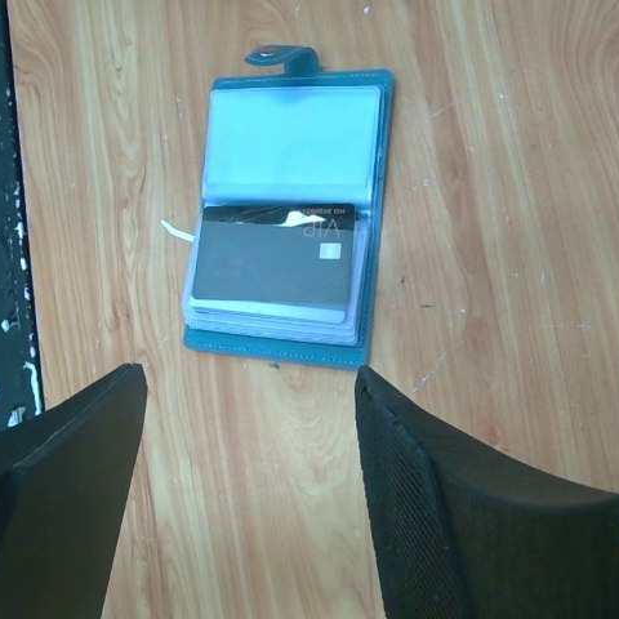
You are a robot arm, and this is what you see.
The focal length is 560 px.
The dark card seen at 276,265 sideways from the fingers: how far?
0.4 inches to the right
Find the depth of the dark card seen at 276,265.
~11.6 inches
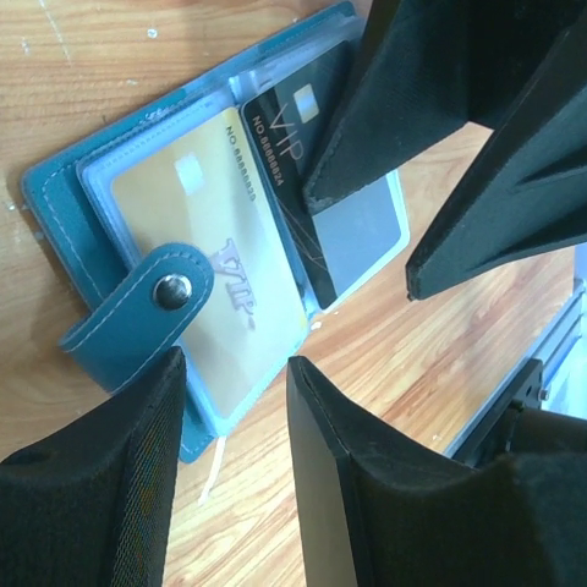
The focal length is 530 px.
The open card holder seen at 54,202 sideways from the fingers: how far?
1.8 inches to the left
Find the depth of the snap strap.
~5.2 inches
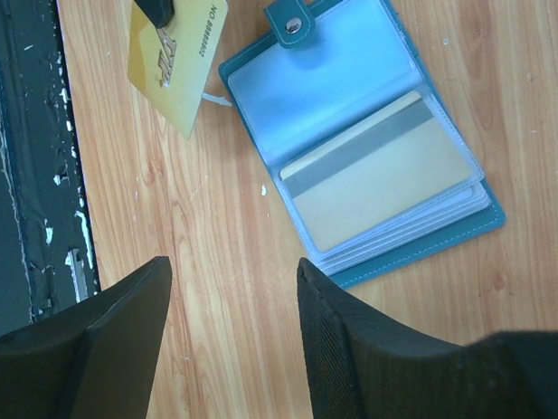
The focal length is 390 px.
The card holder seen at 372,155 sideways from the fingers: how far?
2.9 inches to the right
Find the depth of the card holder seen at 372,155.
~8.2 inches
